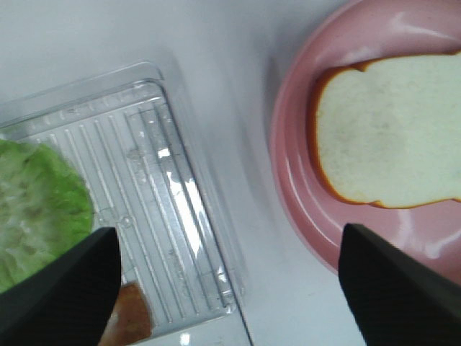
[request] In the camera image, if the gripper moves a little to the left, is it moving away from or toward the orange crust located at (361, 66)?
[reply] Away from
[request] From the camera's view, which side of the gripper, right or left, is opposite the side the orange crust located at (361, 66) is on?
[reply] Left
[request] If you covered the half of the photo that doesn't show the part of the plate located at (367, 29), which half would stay visible, right or left?
[reply] Right
[request] If this photo were flipped top to bottom, which half would the bread slice located at (385, 115) appear in, right or left?
[reply] Right
